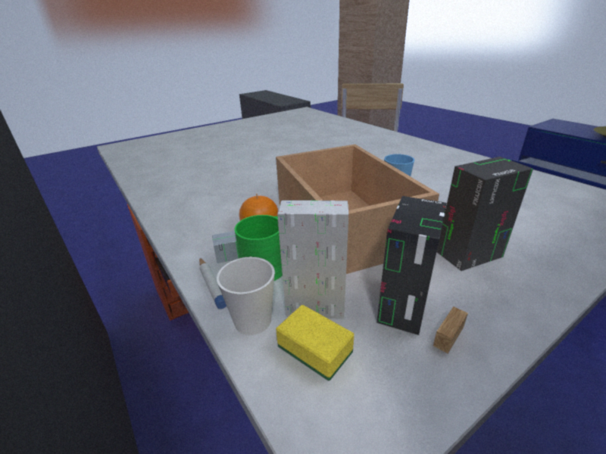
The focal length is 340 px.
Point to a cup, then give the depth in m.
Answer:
(248, 304), 0.440 m

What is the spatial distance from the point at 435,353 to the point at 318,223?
9.14 inches

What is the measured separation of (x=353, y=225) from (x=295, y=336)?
0.20 metres

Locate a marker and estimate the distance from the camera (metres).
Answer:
[212,284], 0.551 metres

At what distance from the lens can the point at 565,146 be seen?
1657 mm

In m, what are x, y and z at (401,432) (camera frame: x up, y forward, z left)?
(-0.220, 0.363, -0.106)

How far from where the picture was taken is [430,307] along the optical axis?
516 millimetres

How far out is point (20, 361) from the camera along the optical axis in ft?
1.54

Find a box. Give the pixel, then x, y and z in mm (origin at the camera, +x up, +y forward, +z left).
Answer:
(409, 262), at (-44, 420, -131)

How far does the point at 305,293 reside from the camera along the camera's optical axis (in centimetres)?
48.1

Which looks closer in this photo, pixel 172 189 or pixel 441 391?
pixel 441 391

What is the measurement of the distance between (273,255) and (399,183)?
29.0 centimetres

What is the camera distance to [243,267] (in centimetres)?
49.4

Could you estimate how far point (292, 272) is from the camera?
462mm

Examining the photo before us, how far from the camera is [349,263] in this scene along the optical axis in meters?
0.58

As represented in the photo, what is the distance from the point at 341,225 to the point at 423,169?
0.66 meters

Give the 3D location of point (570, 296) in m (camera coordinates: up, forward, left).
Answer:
(-0.108, 0.526, -0.413)

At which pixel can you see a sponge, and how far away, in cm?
[315, 341], 42.3 cm

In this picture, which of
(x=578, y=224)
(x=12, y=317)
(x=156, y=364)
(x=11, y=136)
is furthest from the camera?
(x=156, y=364)

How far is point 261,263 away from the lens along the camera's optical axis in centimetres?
48.7

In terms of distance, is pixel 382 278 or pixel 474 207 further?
pixel 474 207
